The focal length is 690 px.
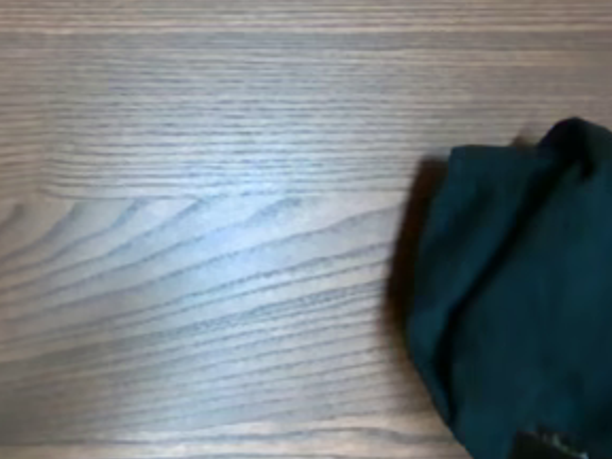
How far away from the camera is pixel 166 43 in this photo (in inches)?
14.31

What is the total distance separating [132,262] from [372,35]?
186mm

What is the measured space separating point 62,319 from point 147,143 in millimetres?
102

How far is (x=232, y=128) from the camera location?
37.2 centimetres

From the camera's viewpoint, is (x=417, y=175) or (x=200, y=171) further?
(x=417, y=175)

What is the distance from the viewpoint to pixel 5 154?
33.5 cm

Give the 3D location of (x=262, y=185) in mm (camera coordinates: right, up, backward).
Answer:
(-25, 24, -376)

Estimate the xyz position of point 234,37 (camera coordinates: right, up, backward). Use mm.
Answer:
(-40, 106, -375)

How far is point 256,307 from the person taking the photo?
0.371 metres

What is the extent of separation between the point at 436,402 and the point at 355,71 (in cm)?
18.1

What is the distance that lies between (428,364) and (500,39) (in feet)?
0.640

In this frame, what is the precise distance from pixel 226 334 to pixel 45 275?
99 mm

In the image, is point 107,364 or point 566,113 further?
point 566,113

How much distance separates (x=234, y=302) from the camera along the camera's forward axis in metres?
0.368

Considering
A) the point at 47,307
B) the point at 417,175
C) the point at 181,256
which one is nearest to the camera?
the point at 47,307

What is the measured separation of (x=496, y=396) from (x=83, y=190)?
0.228 meters

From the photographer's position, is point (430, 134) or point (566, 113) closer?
point (430, 134)

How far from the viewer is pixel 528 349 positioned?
36.2cm

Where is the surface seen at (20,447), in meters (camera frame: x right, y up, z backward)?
(-0.143, -0.110, -0.331)

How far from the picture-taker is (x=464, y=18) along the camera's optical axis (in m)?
0.418

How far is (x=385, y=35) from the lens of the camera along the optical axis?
1.319ft

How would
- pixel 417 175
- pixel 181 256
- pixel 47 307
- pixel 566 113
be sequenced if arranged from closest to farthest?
pixel 47 307, pixel 181 256, pixel 417 175, pixel 566 113

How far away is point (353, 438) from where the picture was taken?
1.261ft
